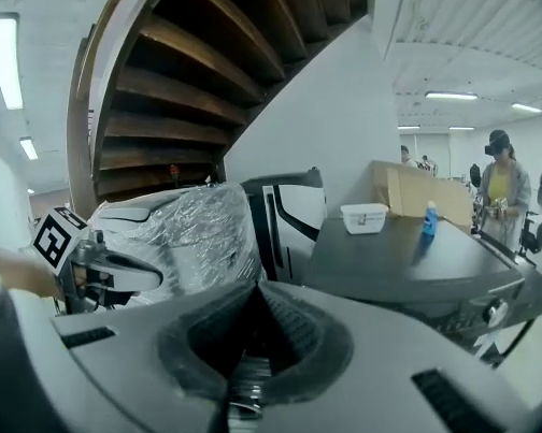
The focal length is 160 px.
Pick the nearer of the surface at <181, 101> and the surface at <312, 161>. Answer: The surface at <181, 101>
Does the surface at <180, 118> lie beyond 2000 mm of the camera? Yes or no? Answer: No
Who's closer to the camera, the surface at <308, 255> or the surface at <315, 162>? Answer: The surface at <308, 255>
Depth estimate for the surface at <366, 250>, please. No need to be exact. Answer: Approx. 451 mm
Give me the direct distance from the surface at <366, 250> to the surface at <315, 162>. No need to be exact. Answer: Approx. 1114 mm
